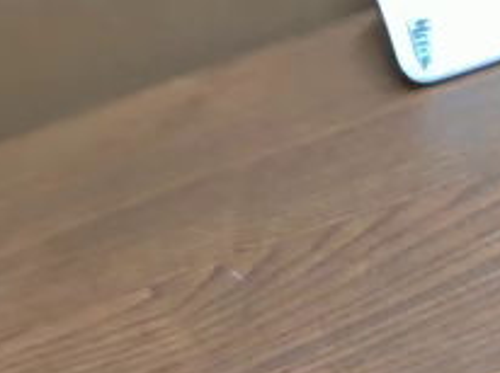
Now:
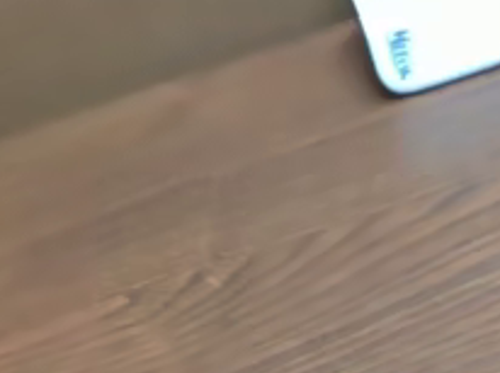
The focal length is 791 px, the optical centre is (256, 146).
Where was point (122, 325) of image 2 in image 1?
[145, 318]
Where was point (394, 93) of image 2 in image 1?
[415, 82]
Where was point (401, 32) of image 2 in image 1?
[422, 21]
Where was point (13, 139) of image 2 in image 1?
[35, 134]
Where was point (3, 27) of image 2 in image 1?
[23, 23]
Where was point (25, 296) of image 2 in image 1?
[49, 290]
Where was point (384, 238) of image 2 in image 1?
[407, 229]
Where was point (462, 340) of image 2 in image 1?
[487, 330]
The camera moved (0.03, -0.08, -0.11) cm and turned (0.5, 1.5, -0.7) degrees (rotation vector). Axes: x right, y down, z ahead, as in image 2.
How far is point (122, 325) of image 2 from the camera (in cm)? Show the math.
In image 1: (145, 318)
Lens distortion: small
With the camera's turn undone = (145, 318) rotated by (-0.5, -1.5, 0.7) degrees = (121, 324)
Shift in x = 121 - 122 = -1 px, too small to triangulate
Depth by eye ~ 39.2 cm
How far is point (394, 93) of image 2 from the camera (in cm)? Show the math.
In image 1: (415, 82)
Lens distortion: small
With the camera's turn undone = (415, 82) rotated by (-0.5, -1.5, 0.7) degrees = (394, 91)
Shift in y = 91 - 93 = -2 px, too small to triangulate
Depth by eye ~ 49.8 cm
